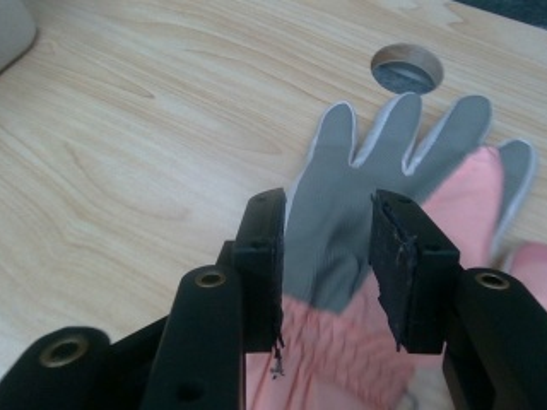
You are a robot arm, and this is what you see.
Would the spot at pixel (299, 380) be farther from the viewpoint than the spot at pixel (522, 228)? No
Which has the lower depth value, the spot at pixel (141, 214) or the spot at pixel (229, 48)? The spot at pixel (141, 214)
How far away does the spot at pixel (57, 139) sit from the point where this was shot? Approx. 0.242 m
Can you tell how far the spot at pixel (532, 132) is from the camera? Approx. 0.222 m
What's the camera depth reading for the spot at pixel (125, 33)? Approx. 0.283 m
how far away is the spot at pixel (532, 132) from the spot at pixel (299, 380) Approx. 0.211 m
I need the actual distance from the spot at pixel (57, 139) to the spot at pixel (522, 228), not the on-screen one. Approx. 0.282 m
